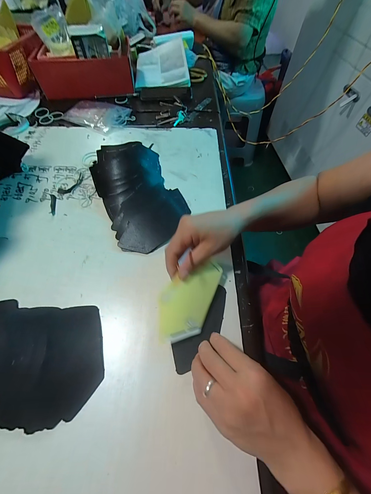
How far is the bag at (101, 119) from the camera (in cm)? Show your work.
Edges: (67, 110), (125, 124)
Actual span ≈ 17.5 cm
Span in the image = √((125 − 67)² + (124 − 110)²) = 60 px
Focal length ≈ 200 px
Depth = focal length × actual span / span in the image = 200 × 17.5 / 60 = 58.3 cm
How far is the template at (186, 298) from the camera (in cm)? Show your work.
Edges: (206, 263), (175, 342)
Actual span ≈ 11.9 cm
Span in the image = √((206 − 175)² + (342 − 263)²) = 85 px
Depth = focal length × actual span / span in the image = 200 × 11.9 / 85 = 28.0 cm
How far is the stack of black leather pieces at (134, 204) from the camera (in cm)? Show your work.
Edges: (104, 145), (148, 254)
Actual span ≈ 23.8 cm
Span in the image = √((148 − 104)² + (254 − 145)²) = 118 px
Depth = focal length × actual span / span in the image = 200 × 23.8 / 118 = 40.3 cm
